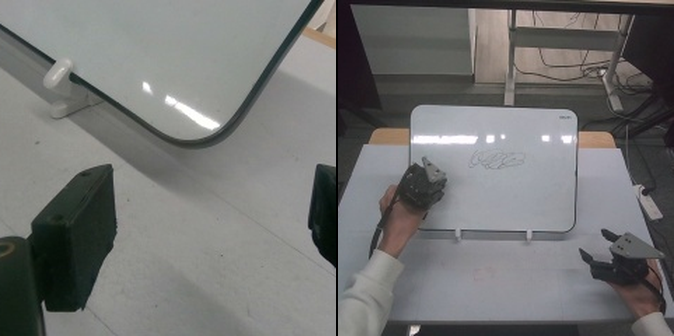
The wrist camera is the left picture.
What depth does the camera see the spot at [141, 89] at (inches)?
7.0 inches
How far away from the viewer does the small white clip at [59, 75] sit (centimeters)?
19.1 centimeters
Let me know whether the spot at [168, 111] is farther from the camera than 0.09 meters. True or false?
True
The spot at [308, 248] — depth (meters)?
0.164 meters
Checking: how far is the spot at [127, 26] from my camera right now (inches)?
7.4 inches
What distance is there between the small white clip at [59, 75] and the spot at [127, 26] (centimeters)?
5.2 centimeters
